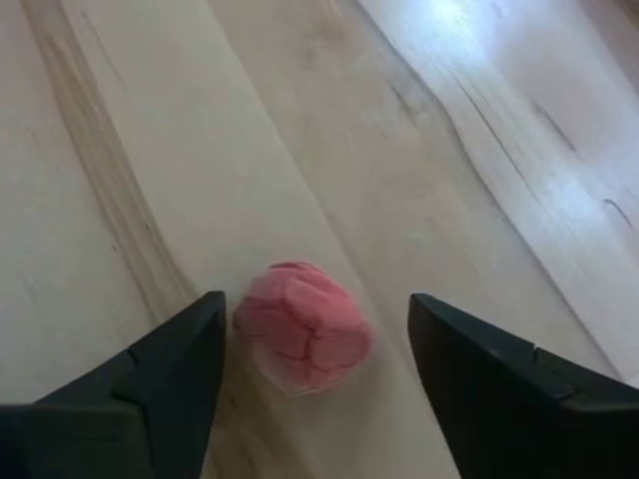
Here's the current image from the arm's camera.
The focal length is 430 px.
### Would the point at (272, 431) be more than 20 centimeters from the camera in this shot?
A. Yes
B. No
B

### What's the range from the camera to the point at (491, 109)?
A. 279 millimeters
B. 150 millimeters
B

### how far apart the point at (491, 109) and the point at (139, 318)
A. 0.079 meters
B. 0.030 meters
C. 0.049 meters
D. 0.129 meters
D

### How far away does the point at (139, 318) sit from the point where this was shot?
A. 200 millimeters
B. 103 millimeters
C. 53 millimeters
B

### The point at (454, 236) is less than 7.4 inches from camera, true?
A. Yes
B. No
A

